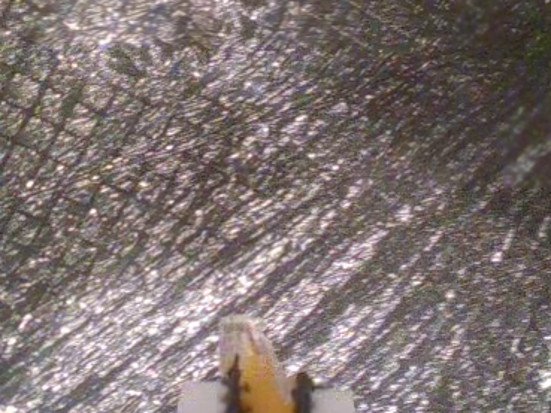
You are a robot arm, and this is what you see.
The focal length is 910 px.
The surface at column 341, row 118 sits 0.280 m from the camera.
The surface at column 299, row 269 sits 0.285 m from the camera.
Along the camera's viewing axis, the surface at column 181, row 173 is 0.270 m out.
From the viewpoint of this photo, the surface at column 500, row 292 is 0.305 m away.
The distance between the camera and the surface at column 527, row 69 comes out to 0.291 m.
